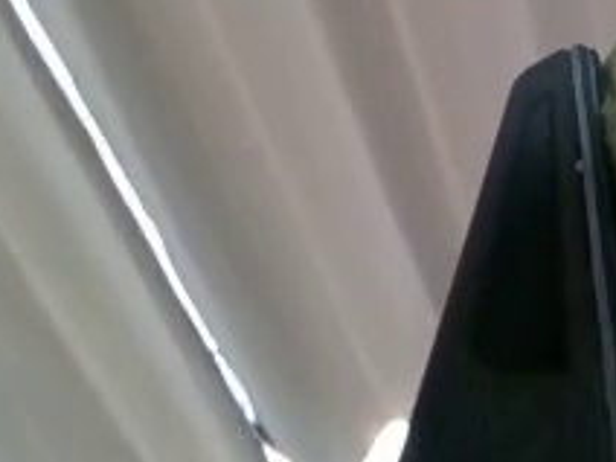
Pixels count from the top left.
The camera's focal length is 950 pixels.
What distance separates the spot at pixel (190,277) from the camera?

36.5 in

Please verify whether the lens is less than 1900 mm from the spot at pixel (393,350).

yep

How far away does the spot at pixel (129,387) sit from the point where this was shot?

40.1 in

